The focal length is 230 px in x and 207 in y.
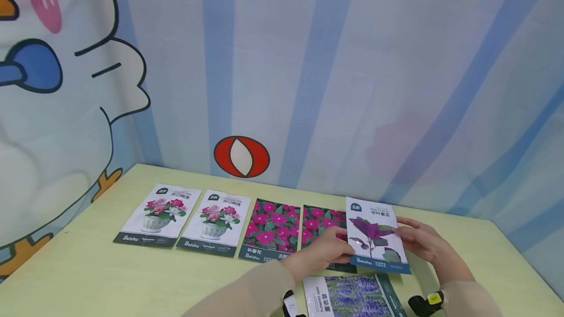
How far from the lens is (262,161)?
1.909 feet

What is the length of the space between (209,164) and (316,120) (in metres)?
0.303

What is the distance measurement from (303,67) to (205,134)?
0.280 metres

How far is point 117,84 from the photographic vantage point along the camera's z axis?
0.484m

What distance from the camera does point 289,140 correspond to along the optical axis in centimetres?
53.6

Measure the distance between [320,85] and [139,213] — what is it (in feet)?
1.547

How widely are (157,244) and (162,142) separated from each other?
10.70 inches

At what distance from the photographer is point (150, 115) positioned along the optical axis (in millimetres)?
531

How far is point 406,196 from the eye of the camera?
61.4cm

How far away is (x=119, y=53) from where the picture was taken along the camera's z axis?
1.491 ft

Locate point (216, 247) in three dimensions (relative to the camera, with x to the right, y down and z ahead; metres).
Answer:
(-0.128, 0.190, 0.442)

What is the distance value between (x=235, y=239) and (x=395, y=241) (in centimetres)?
33.0

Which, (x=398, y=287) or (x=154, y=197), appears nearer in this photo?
(x=398, y=287)

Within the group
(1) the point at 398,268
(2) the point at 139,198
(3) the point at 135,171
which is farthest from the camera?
(3) the point at 135,171

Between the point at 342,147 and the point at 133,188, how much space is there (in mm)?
502

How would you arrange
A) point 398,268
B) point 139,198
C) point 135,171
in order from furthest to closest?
point 135,171
point 139,198
point 398,268

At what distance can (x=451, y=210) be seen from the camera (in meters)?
0.630

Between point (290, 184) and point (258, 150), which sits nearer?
point (258, 150)

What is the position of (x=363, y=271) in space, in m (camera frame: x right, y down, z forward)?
(0.157, 0.243, 0.444)

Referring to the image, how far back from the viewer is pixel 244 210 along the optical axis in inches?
20.94

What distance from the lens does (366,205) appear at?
539 millimetres

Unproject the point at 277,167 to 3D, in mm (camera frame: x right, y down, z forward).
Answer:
(-14, 25, 591)

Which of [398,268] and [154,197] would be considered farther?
[154,197]
